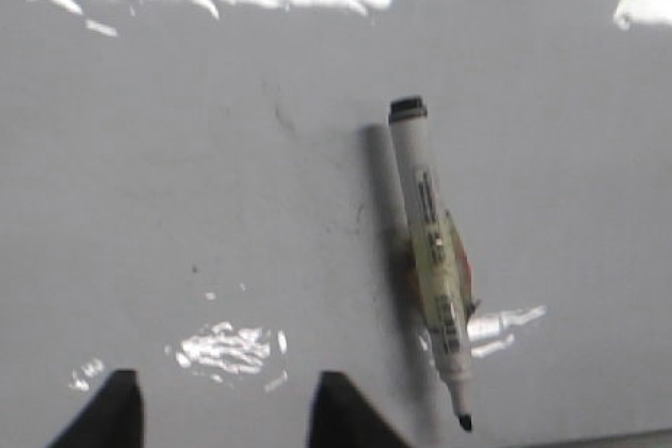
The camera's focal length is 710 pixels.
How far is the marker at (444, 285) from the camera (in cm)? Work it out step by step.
Real size ≈ 13.8 cm
Edge pixels: (412, 98), (469, 431)
Size in the image = √((469 - 412)² + (431 - 98)²) = 338 px
Depth = focal length · real size / size in the image = 710 · 13.8 / 338 = 29.0 cm
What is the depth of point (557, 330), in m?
0.32
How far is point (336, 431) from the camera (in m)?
0.10
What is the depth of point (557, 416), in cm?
31.8
